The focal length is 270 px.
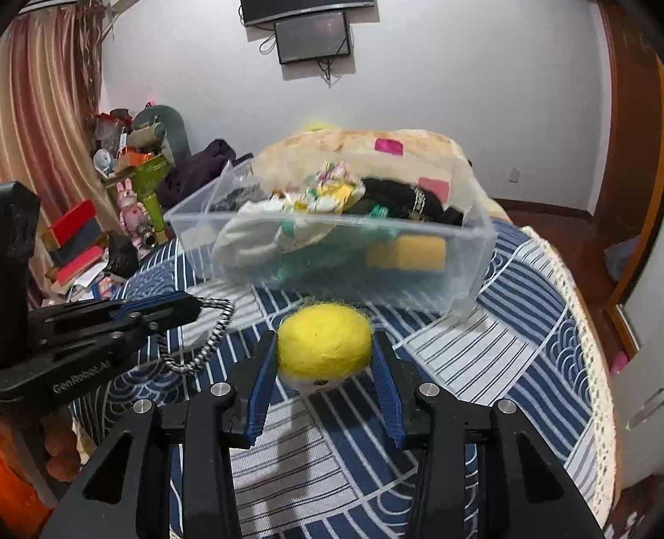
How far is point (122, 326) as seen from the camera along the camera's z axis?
0.308ft

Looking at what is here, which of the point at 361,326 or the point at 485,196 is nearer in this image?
the point at 361,326

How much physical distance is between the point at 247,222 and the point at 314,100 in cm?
147.1

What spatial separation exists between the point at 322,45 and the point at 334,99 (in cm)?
34.2

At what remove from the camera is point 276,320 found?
0.195 m

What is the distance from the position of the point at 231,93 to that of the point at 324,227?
5.444 feet

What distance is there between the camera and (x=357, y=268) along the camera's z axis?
17.8 centimetres

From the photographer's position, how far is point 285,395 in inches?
5.70

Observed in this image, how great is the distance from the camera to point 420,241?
150 millimetres

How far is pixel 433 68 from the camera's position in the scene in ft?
3.567

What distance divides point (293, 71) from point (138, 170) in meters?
1.054

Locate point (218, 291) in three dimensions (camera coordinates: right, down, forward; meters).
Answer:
(-0.101, 0.020, 0.223)

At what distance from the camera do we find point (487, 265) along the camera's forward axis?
14.4cm

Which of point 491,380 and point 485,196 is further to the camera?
point 485,196

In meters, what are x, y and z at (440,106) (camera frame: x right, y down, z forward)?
(0.623, -0.931, 1.229)

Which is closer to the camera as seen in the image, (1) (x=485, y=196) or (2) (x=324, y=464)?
(2) (x=324, y=464)

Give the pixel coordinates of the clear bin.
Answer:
[472,265]

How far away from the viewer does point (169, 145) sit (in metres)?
1.346
